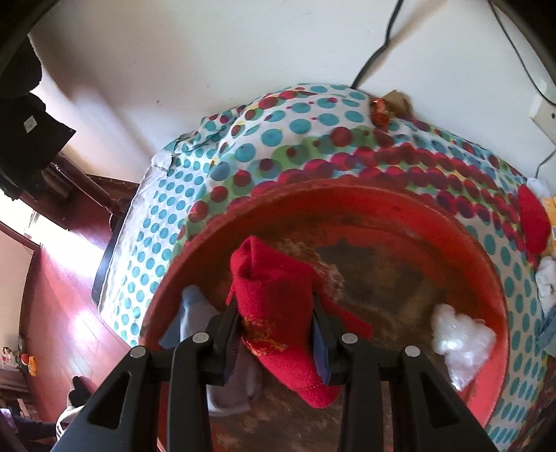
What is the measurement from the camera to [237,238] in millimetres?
177

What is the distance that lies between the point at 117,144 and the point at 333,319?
3.203 ft

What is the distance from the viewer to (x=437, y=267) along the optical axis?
0.509 ft

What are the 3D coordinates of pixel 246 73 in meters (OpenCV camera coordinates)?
(-0.048, -0.283, 0.280)

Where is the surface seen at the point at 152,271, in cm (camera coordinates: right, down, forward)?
(-24.0, 6.2, 36.9)

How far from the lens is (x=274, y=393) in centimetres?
14.0

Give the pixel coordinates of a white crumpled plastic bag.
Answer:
(459, 341)

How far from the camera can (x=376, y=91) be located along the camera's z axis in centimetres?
23.2

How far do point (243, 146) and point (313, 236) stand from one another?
0.428 ft

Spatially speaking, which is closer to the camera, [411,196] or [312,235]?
[411,196]

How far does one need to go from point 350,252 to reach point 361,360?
0.124m

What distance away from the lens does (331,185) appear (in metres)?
0.161

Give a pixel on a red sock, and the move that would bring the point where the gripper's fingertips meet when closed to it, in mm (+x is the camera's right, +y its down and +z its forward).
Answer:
(278, 306), offset (2, -5, -39)

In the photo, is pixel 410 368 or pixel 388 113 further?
pixel 388 113

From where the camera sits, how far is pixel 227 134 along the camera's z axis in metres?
0.277

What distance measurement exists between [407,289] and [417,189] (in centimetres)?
11.2

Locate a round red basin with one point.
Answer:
(400, 209)

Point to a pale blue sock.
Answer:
(189, 313)

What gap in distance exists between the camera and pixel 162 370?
0.203 feet

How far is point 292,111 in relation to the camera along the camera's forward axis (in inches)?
8.84
